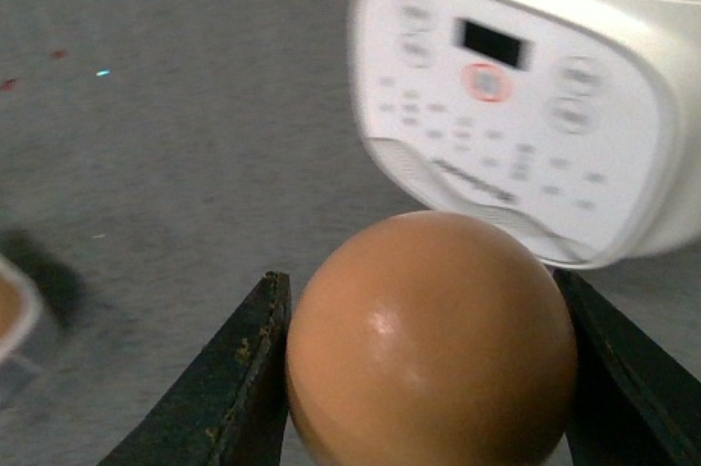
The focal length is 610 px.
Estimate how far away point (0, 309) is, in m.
0.26
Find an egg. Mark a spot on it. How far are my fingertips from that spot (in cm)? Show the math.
Where the fingertips would meet: pixel (405, 292), depth: about 10.0 cm
Egg: pixel (433, 343), depth: about 7.5 cm
Forward = object depth - fingertip depth = 7.5 - 10.0 = -2.5 cm
Right of the fingertips: about 0.1 cm
Down from the fingertips: about 0.1 cm
Distance = sqrt(forward^2 + right^2 + down^2) = sqrt((-2.5)^2 + 0.1^2 + 0.1^2) = 2.5 cm
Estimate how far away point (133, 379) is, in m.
0.29
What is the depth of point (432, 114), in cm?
26.5
